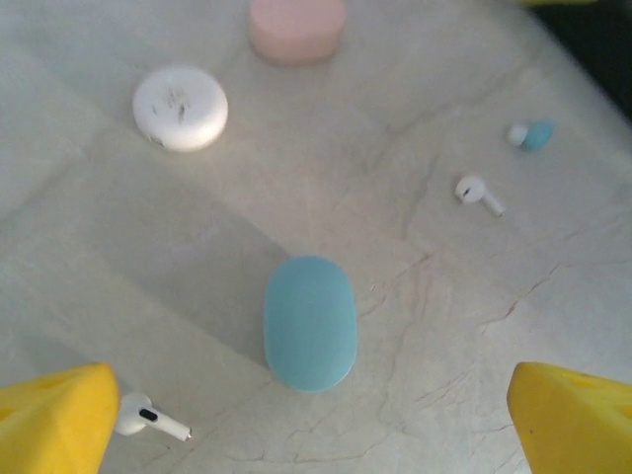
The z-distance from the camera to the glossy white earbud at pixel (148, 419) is 16 centimetres.
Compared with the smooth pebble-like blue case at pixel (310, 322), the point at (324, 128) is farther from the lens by 7 centimetres.
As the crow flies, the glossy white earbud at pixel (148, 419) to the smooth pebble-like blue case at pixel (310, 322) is 8 centimetres.
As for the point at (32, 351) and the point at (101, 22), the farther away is the point at (101, 22).
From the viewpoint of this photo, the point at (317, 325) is 17 centimetres away.
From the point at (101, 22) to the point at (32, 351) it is 20 centimetres.
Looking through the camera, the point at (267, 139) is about 23 centimetres away.
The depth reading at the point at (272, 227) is 21 centimetres.
